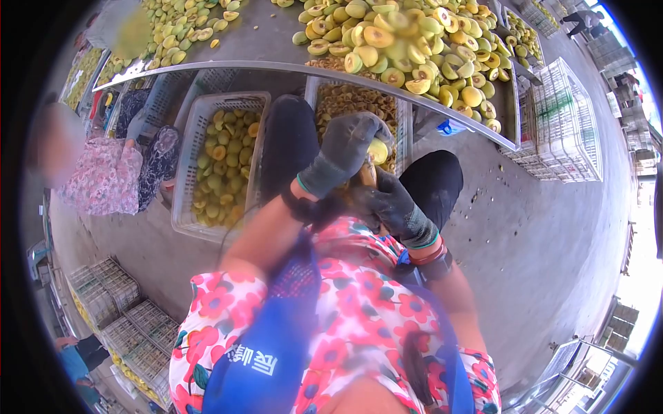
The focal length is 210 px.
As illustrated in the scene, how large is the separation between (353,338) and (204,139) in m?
0.971

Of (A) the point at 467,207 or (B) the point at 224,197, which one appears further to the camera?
(A) the point at 467,207

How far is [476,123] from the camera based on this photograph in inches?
18.98

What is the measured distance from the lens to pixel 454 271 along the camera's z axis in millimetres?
324

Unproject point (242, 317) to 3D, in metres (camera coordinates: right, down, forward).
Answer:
(-0.111, 0.109, 0.178)

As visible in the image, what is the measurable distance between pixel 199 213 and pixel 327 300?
0.853 metres

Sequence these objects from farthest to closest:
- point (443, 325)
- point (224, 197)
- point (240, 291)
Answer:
point (224, 197) → point (443, 325) → point (240, 291)

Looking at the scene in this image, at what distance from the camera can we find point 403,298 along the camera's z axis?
27.5 centimetres

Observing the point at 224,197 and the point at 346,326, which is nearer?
the point at 346,326

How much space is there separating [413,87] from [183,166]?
85.8cm

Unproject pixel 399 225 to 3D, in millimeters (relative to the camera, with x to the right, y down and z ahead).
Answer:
(68, 19, 289)

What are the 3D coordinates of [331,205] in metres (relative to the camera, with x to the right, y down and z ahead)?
(-0.029, -0.008, 0.322)

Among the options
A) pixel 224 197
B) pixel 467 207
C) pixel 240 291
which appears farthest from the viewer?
pixel 467 207

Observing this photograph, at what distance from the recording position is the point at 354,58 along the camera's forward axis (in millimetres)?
416

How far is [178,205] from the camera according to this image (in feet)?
2.122

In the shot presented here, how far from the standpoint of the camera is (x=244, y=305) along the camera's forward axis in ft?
0.652

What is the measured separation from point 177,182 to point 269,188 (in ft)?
1.762

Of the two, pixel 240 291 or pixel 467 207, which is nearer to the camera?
pixel 240 291

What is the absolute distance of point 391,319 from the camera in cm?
25.3

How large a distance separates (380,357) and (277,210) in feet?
0.774

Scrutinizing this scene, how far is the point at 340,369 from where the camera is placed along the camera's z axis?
0.159 metres

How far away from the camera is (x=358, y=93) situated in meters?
0.755

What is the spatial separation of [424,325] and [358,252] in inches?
6.42
